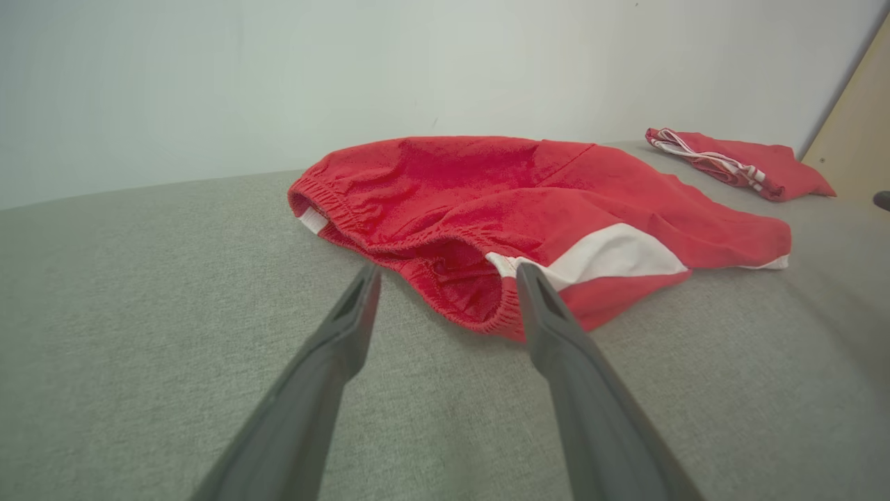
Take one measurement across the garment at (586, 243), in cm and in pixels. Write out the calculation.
True span ≈ 39.0 cm
Edge pixels: (304, 223), (785, 258)
Apparent span = sqrt((785 - 304)^2 + (258 - 223)^2) = 482 px
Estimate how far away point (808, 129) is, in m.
0.990
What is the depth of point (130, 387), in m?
0.162
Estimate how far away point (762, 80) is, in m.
0.802
